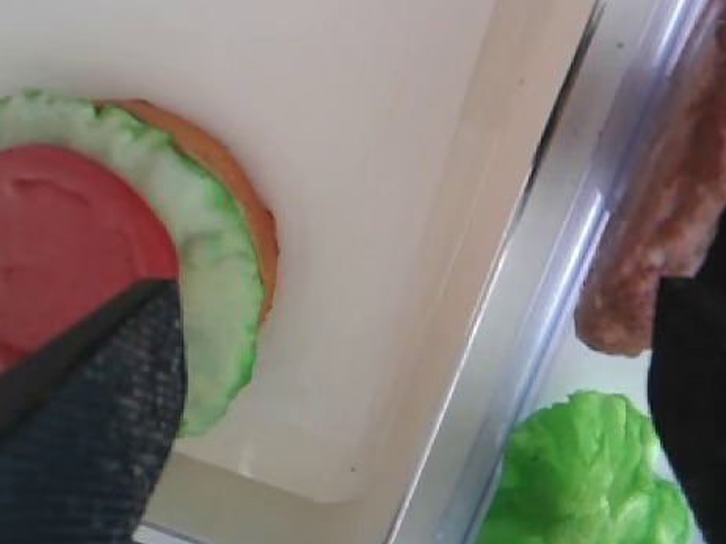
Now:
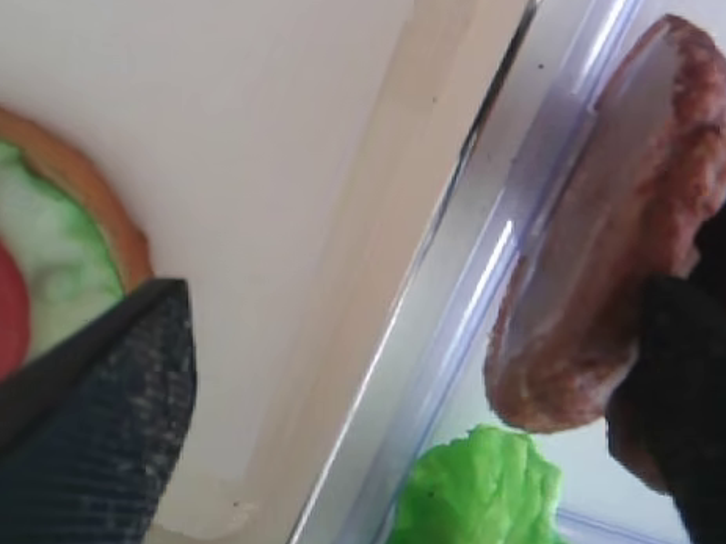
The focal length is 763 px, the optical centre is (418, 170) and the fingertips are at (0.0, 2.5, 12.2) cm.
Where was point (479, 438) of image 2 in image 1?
[578, 401]
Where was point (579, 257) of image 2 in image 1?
[642, 182]
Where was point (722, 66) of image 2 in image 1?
out of view
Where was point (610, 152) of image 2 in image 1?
[675, 100]
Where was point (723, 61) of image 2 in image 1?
out of view
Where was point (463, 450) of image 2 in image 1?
[564, 414]
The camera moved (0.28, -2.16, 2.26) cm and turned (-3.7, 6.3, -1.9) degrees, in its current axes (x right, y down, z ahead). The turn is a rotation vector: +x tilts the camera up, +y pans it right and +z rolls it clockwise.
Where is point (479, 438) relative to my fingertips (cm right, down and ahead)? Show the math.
In image 1: (578, 401)
Lens distortion: small
Without the rotation = (578, 401) rotated by (3.7, -6.3, 1.9) degrees = (483, 349)
Disparity in y = 349 - 438 = -89 px
Pixels from centre = 349 - 170 = 179 px
Depth = (focal length * move down - pixels from centre * move ahead) / disparity = (763 * (-2.16) - 179 * 2.26) / (-89) = (-1648.08 - 404.54) / (-89) = -2052.62 / (-89) = 23.1 cm
Right of the camera = (x - centre x) * depth / focal length = (479 - 418) * 23.1 / 763 = 1.8 cm
Down from the camera = (y - centre y) * depth / focal length = (438 - 170) * 23.1 / 763 = 8.1 cm
From the fingertips = (right, down, depth) - fingertips = (1.8, 8.1, 23.1) - (0.0, 2.5, 12.2) = (1.8, 5.6, 10.9) cm
Between the fingers? no
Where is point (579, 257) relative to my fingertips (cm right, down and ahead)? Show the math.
In image 1: (642, 182)
Lens distortion: small
Without the rotation = (642, 182) rotated by (3.7, -6.3, 1.9) degrees = (554, 139)
Disparity in y = 139 - 257 = -118 px
Pixels from centre = 139 - 170 = -31 px
Depth = (focal length * move down - pixels from centre * move ahead) / disparity = (763 * (-2.16) - (-31) * 2.26) / (-118) = (-1648.08 - (-70.06)) / (-118) = -1578.02 / (-118) = 13.4 cm
Right of the camera = (x - centre x) * depth / focal length = (579 - 418) * 13.4 / 763 = 2.8 cm
Down from the camera = (y - centre y) * depth / focal length = (257 - 170) * 13.4 / 763 = 1.5 cm
From the fingertips = (right, down, depth) - fingertips = (2.8, 1.5, 13.4) - (0.0, 2.5, 12.2) = (2.8, -1.0, 1.2) cm
Between the fingers? maybe
